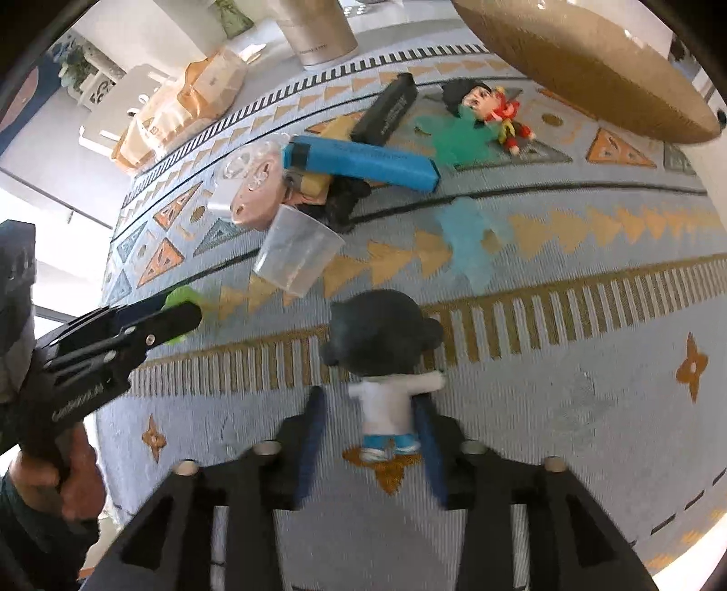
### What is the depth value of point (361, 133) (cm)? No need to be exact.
Roughly 14 cm

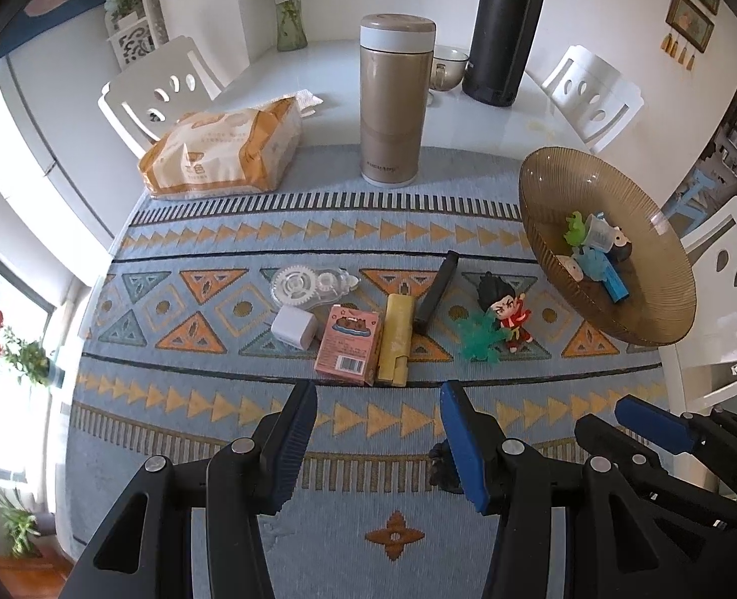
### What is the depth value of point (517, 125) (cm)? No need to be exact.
Roughly 45 cm

